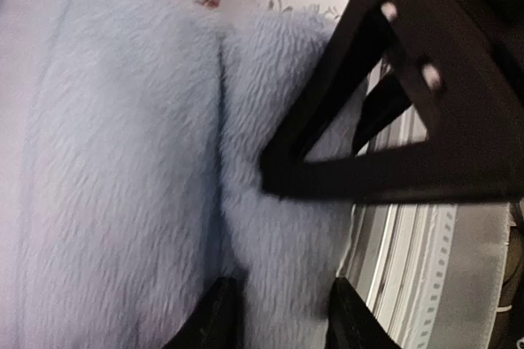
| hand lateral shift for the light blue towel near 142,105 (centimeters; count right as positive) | -4 |
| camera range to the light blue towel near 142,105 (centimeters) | 9 |
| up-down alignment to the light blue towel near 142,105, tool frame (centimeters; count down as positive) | -6 |
